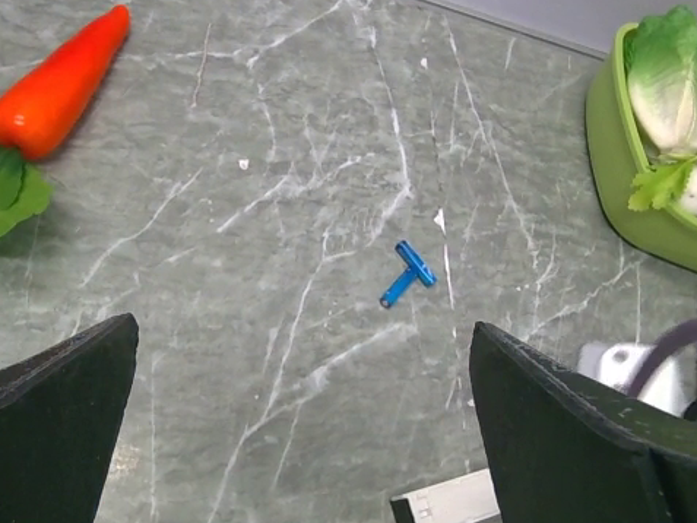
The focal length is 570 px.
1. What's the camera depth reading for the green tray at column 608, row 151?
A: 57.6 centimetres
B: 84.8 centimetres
A
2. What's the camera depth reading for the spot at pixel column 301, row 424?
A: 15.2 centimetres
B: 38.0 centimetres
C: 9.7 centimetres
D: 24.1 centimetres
B
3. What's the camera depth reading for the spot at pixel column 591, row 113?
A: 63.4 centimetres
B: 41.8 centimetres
A
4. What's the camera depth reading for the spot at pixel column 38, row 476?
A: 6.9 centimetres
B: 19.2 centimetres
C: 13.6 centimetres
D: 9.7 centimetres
D
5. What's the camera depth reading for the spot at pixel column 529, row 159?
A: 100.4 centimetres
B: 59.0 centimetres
B
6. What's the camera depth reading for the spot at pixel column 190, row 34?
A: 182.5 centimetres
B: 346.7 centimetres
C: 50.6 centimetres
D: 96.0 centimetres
C
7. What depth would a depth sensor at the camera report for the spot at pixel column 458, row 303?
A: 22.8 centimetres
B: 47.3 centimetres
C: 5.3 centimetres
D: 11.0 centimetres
B
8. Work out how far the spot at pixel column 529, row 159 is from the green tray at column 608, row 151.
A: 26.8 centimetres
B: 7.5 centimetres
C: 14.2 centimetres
B
